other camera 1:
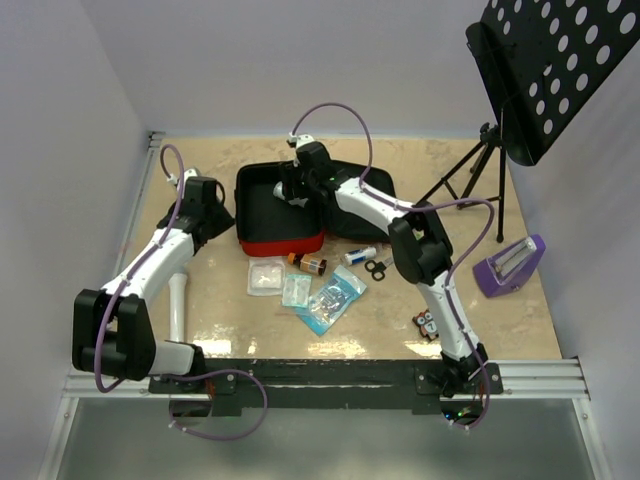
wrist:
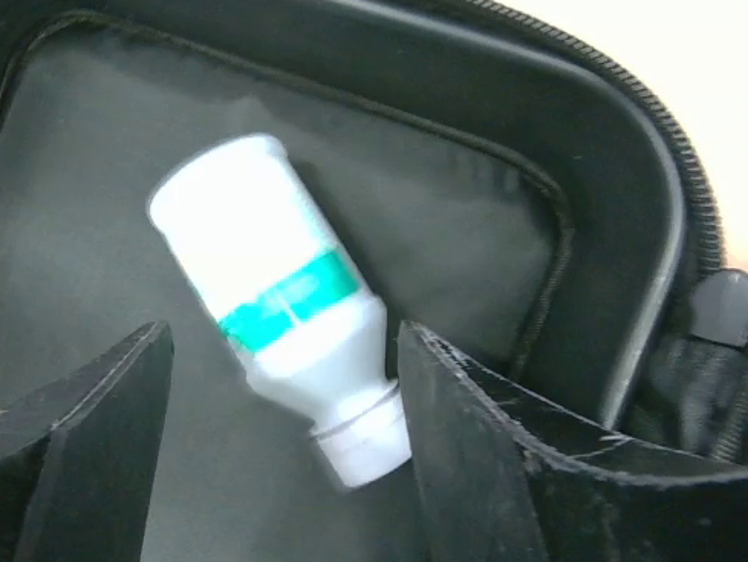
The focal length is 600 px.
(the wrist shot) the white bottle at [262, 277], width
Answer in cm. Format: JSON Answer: {"answer_cm": 4.3}
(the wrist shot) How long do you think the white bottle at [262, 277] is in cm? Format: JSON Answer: {"answer_cm": 10.5}
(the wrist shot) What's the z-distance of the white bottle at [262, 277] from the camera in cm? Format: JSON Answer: {"answer_cm": 16.3}
